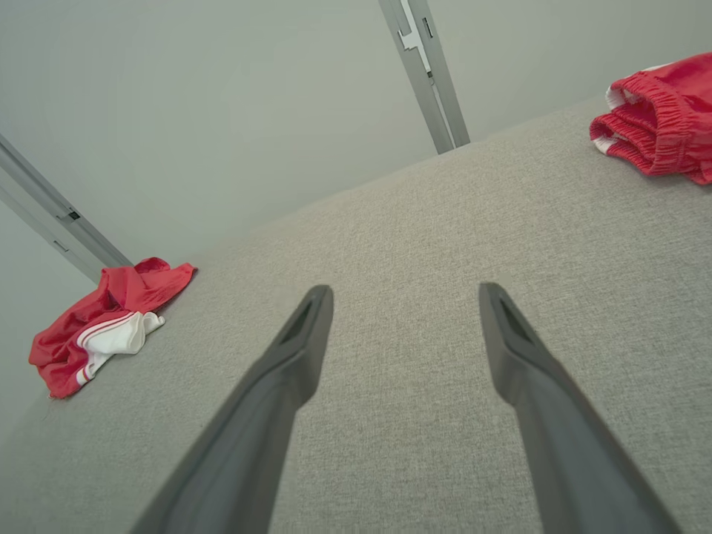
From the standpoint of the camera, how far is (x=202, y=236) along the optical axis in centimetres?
105.2

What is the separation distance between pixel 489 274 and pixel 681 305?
0.11m

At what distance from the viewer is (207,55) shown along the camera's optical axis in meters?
0.75

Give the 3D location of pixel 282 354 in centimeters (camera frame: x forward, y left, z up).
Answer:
(8.3, 1.6, -2.0)

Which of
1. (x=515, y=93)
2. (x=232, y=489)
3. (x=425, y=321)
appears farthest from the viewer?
(x=515, y=93)

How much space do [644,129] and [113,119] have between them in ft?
3.33

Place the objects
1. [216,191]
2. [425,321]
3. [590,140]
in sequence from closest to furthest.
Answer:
1. [425,321]
2. [590,140]
3. [216,191]

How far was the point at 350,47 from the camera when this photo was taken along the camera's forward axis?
2.295 feet

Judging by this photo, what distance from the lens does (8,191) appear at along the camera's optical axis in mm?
924

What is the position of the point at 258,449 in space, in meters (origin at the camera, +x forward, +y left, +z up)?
(0.066, 0.017, -0.032)

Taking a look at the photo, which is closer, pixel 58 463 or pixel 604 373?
pixel 604 373

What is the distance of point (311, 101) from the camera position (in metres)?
0.77

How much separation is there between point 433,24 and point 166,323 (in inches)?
25.96

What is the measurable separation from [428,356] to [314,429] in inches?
3.53

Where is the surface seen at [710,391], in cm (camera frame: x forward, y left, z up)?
(15.0, -16.4, -5.8)

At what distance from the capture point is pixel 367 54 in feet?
2.30

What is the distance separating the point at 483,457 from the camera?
18.4cm

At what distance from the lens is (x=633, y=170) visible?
26.7 cm

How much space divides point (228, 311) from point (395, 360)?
9.06 inches

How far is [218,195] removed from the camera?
95.7 centimetres

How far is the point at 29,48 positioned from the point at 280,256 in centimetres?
83.6

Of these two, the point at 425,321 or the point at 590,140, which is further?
the point at 590,140
